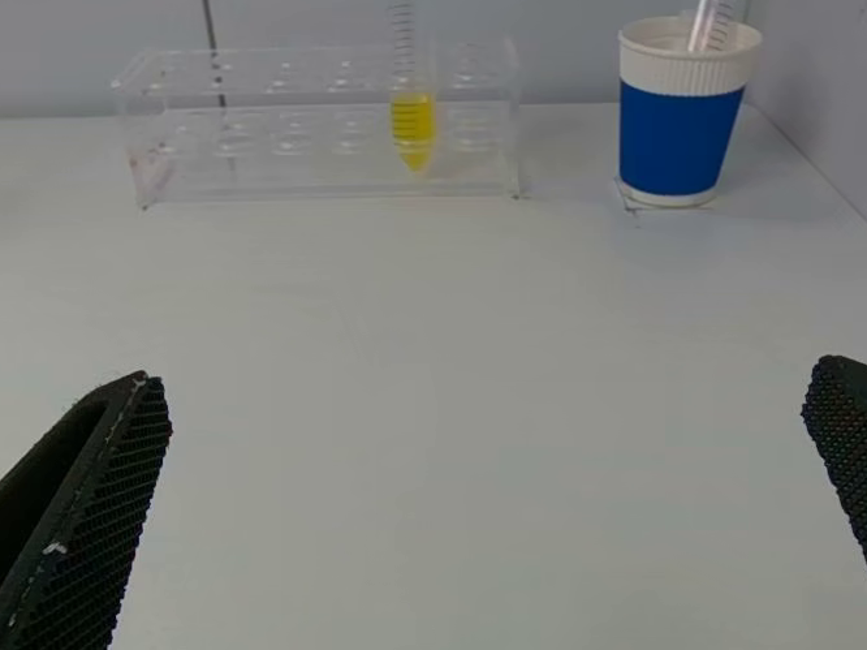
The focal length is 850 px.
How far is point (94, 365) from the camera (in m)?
0.382
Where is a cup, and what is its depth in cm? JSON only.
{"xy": [684, 85], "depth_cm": 45.0}
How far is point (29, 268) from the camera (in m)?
0.459
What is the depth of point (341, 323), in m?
0.405
